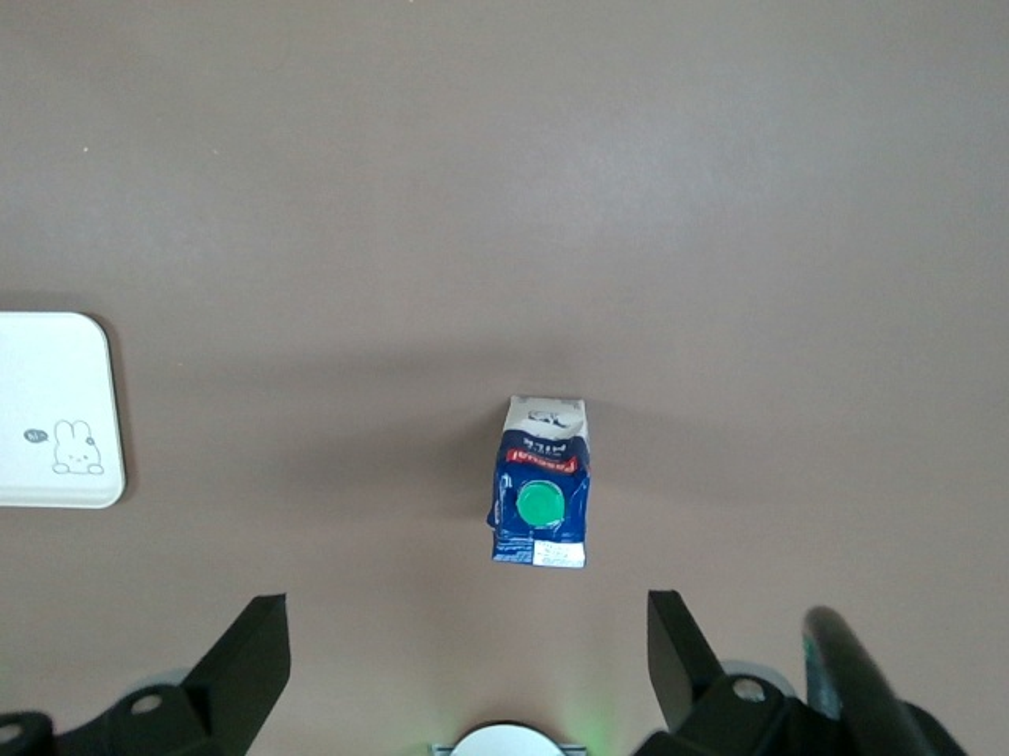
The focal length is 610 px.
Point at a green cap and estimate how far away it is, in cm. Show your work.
Location: (541, 500)
Edge pixels: (517, 504), (563, 504)
Size in pixels = 563 − 517 = 46 px
Actual size ≈ 3.4 cm
Distance from the camera = focal length × actual size ÷ size in pixels = 610 × 3.4 ÷ 46 = 45.1 cm
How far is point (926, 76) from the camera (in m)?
0.534
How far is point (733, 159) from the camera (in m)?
0.561
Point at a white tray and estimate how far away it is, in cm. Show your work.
Location: (60, 455)
Edge pixels: (62, 314), (62, 506)
Size in pixels = 506 − 314 = 192 px
Actual size ≈ 22.0 cm
Distance from the camera = focal length × actual size ÷ size in pixels = 610 × 22.0 ÷ 192 = 69.9 cm
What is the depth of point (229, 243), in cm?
61.6
